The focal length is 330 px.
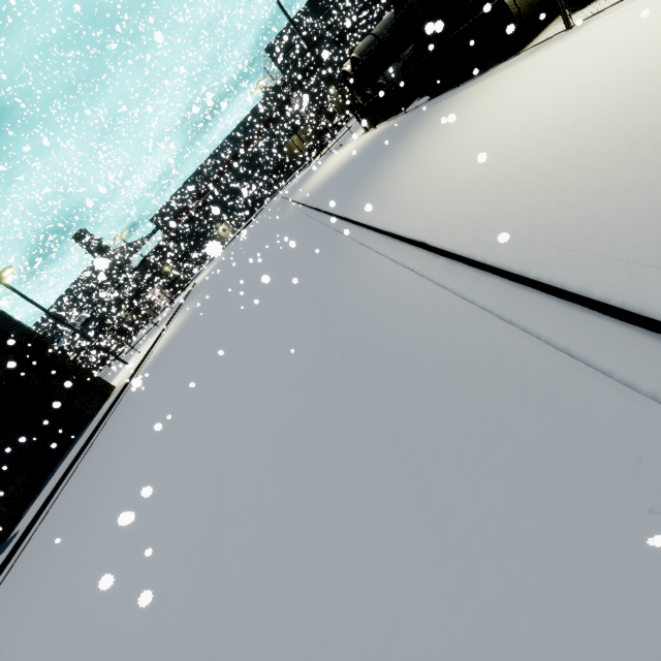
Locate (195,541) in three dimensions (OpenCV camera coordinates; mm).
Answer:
(-1824, 2858, 4473)

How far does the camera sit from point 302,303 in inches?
319

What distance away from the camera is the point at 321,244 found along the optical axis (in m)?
10.8

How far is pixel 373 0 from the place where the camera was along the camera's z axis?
1966 inches

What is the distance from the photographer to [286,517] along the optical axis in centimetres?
358

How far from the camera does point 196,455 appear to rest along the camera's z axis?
6.34 metres

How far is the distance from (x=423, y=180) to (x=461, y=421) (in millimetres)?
5908

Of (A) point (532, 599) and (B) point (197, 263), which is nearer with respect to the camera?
(A) point (532, 599)

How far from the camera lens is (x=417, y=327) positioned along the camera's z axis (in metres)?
4.23

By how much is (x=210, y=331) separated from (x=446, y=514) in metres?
13.1

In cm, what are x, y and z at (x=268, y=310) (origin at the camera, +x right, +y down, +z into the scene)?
(-186, -60, 984)

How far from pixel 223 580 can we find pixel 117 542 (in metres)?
4.01

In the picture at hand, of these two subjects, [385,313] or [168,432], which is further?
[168,432]

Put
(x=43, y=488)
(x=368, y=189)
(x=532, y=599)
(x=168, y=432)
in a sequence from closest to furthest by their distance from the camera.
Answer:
(x=532, y=599), (x=168, y=432), (x=368, y=189), (x=43, y=488)

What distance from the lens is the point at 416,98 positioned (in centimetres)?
1714

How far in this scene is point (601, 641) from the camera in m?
1.58

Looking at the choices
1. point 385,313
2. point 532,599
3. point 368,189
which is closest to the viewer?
point 532,599

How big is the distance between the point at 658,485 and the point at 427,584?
1504 millimetres

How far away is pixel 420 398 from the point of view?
340 cm

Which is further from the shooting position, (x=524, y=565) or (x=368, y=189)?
(x=368, y=189)

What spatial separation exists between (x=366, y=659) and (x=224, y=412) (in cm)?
524

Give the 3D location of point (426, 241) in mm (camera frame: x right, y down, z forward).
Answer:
(1460, -1365, 5051)

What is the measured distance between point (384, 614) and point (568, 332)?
8.29 ft
